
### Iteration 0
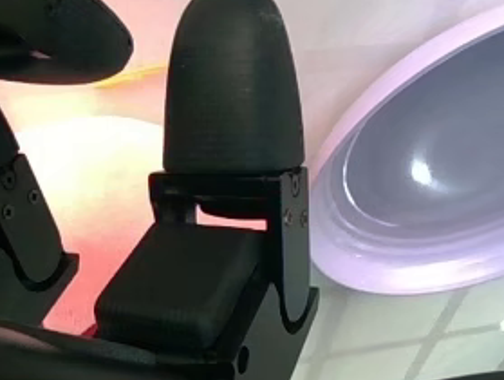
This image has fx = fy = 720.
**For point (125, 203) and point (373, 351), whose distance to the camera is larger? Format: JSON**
{"result": "point (373, 351)"}

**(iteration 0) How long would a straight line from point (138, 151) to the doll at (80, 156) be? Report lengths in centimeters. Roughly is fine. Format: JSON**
{"result_cm": 2}


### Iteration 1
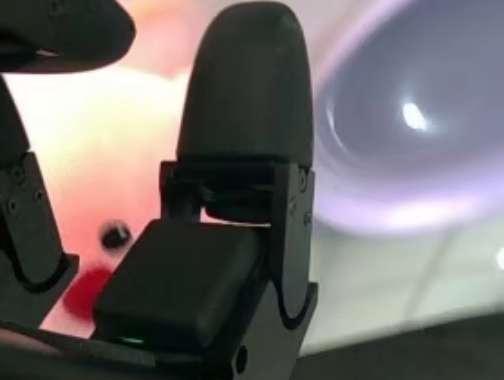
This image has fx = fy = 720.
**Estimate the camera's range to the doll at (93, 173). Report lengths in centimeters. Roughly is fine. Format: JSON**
{"result_cm": 32}

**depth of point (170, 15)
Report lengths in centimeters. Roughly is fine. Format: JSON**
{"result_cm": 27}

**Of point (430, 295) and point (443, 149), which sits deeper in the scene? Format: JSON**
{"result": "point (430, 295)"}


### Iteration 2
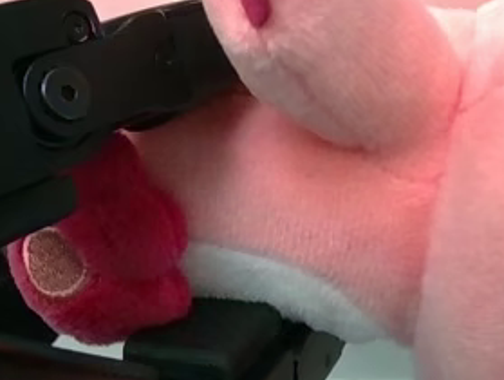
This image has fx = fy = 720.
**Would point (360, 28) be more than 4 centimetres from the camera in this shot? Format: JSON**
{"result": true}


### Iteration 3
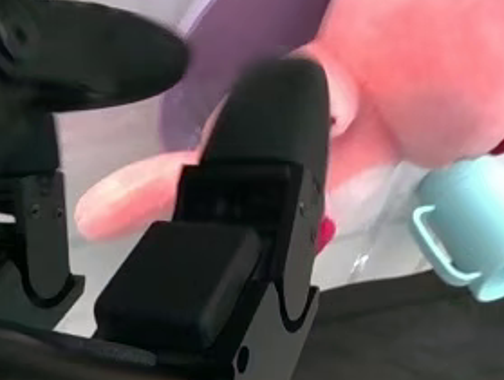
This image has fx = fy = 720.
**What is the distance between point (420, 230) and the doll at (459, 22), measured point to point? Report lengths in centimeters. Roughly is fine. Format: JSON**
{"result_cm": 26}

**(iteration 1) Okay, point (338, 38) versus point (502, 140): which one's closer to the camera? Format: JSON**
{"result": "point (338, 38)"}

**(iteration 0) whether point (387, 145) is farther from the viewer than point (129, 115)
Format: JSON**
{"result": true}

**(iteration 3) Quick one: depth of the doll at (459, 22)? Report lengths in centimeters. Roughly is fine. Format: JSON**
{"result_cm": 28}

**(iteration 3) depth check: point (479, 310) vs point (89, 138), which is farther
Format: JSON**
{"result": "point (479, 310)"}

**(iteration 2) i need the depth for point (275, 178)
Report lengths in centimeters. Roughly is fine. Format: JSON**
{"result_cm": 10}

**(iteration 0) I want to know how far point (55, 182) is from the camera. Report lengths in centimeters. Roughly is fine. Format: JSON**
{"result_cm": 29}

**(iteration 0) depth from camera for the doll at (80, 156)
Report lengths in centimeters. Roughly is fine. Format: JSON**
{"result_cm": 29}

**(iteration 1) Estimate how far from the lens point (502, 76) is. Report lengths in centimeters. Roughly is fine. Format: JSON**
{"result_cm": 35}

